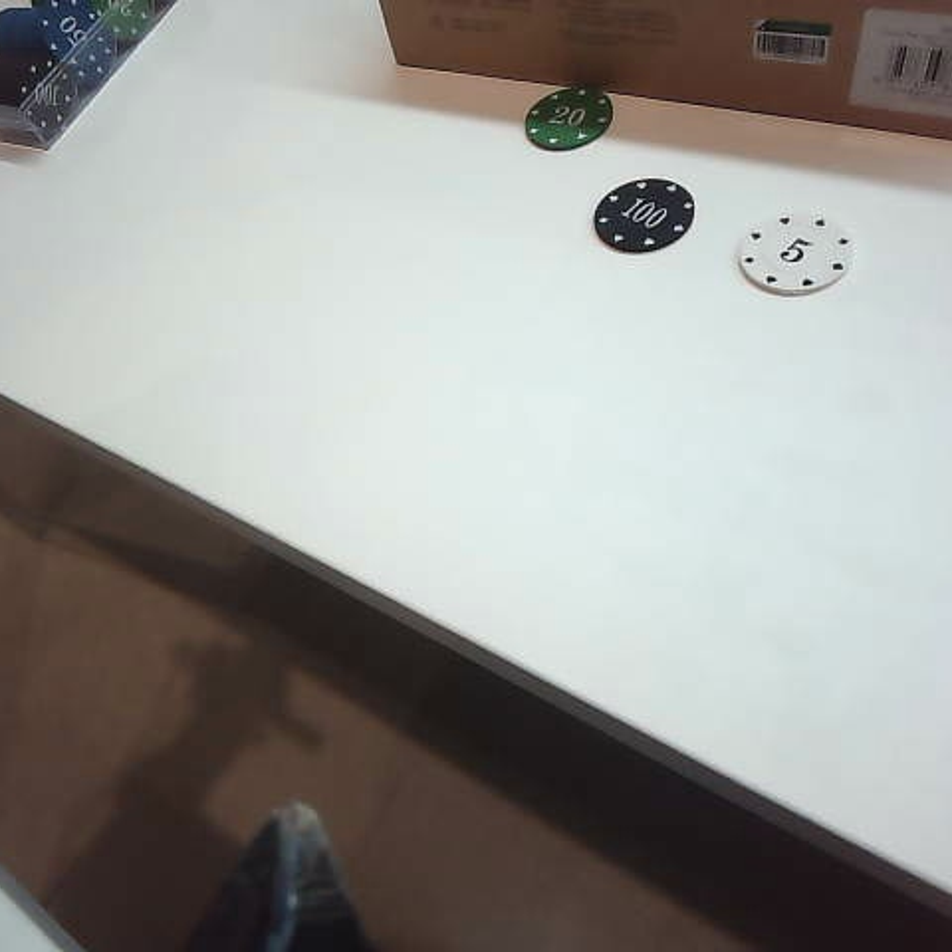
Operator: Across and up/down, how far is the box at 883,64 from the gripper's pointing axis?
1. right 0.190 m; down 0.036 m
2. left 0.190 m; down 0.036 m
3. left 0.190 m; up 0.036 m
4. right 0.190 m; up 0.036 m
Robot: 4.
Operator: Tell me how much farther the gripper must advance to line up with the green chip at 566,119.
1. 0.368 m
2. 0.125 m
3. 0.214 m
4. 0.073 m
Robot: 1.
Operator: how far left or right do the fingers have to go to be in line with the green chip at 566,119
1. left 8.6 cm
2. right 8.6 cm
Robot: 2.
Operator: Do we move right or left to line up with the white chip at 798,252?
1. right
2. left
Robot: 1.
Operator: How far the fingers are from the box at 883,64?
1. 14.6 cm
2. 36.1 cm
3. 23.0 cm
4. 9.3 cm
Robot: 2.
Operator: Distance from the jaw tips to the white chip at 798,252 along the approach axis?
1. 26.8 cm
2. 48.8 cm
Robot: 1.
